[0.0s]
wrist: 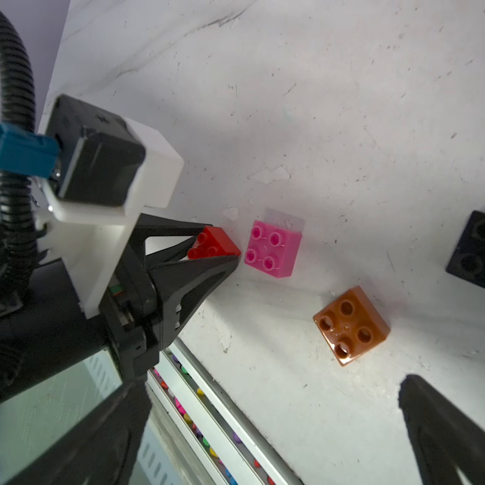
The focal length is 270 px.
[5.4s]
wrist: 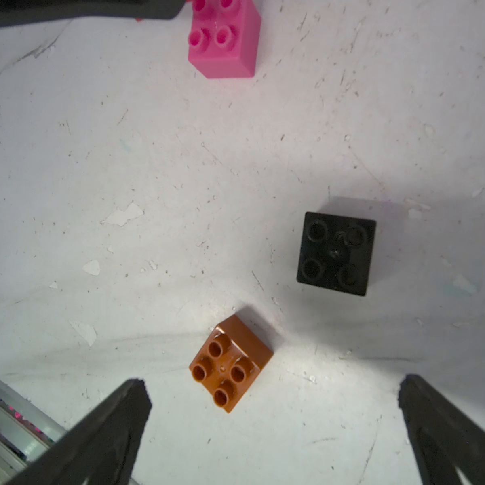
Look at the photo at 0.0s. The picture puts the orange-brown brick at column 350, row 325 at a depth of 0.16 meters.
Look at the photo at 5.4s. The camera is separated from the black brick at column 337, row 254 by 0.12 meters.
